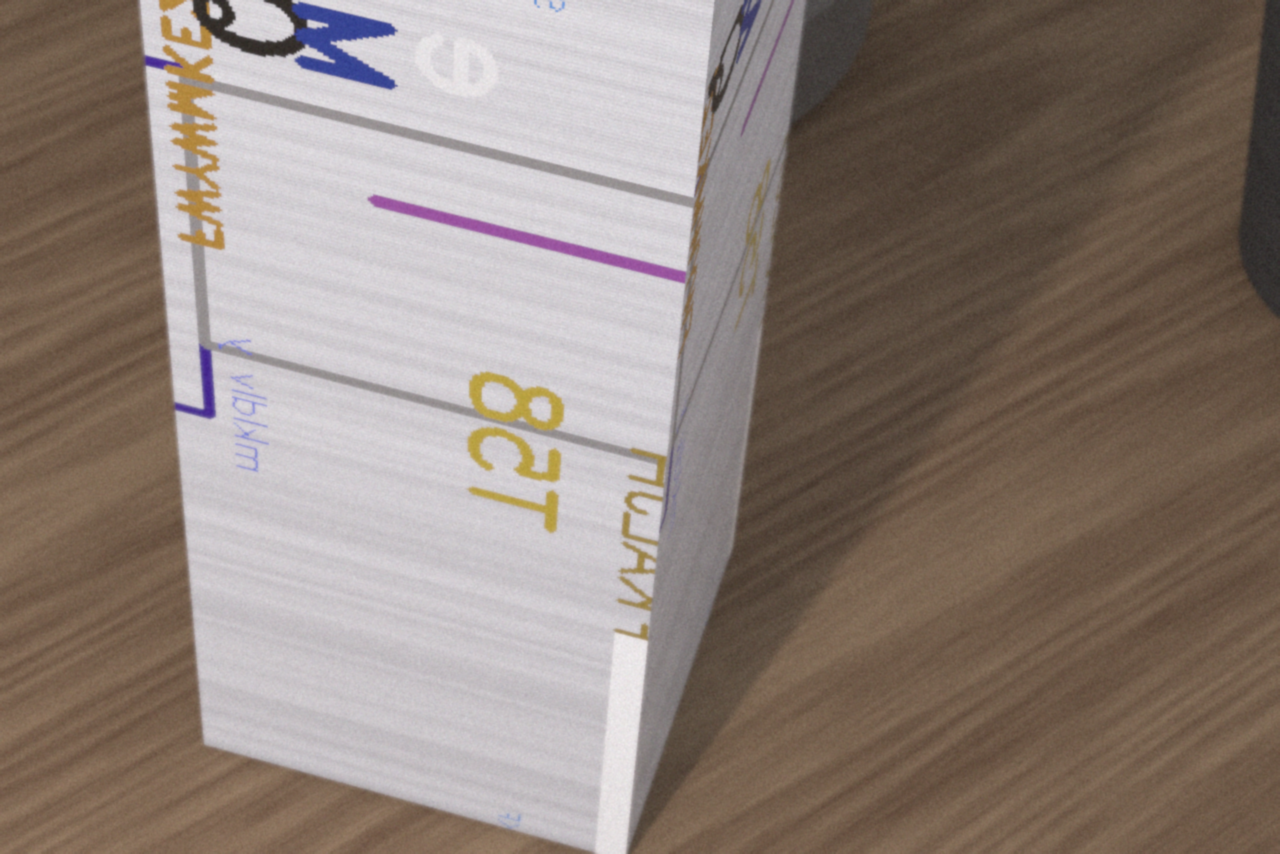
- Report the depth value at the point at [713, 489].
(A) 33.7 cm
(B) 23.5 cm
(C) 48.4 cm
- C
- What's the distance from my viewpoint to the point at [585, 725]?
(A) 22.1 cm
(B) 99.4 cm
(C) 46.8 cm
- C
- Compare the depth of the point at [482, 678] and the point at [51, 465]; which is closer to the camera?
(A) the point at [51, 465]
(B) the point at [482, 678]
- B
- Do you think the point at [1014, 457] or the point at [366, 717] is closer to the camera?
(A) the point at [1014, 457]
(B) the point at [366, 717]
- B
- What's the distance between the point at [366, 717] and the point at [482, 678]?
(A) 2.7 cm
(B) 1.3 cm
- A
